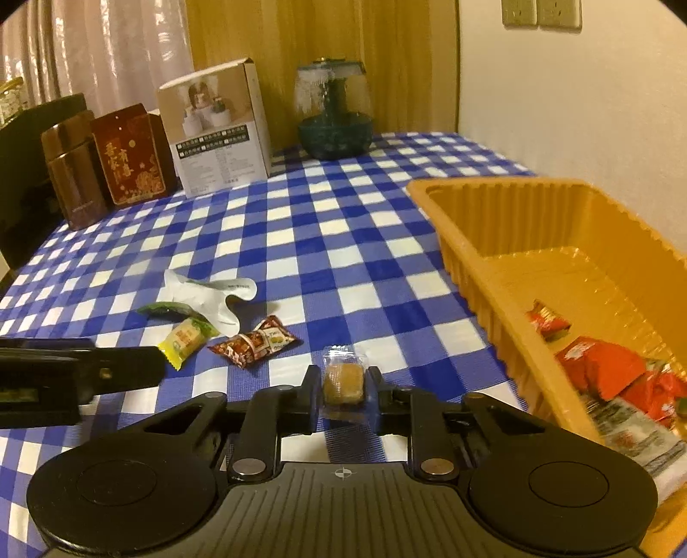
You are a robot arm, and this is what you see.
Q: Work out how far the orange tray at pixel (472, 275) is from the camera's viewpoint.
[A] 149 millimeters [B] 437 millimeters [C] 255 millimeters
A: [A]
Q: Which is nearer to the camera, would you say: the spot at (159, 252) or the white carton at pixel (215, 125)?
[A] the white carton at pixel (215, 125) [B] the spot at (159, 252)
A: [B]
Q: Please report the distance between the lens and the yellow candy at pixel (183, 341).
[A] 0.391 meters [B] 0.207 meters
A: [B]
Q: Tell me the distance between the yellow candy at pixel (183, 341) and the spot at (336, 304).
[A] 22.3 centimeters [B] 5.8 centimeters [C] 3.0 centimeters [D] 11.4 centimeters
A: [D]
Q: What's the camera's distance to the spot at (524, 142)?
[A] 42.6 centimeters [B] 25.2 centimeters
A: [A]
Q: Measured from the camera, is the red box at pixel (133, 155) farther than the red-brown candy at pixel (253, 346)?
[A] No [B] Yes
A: [B]
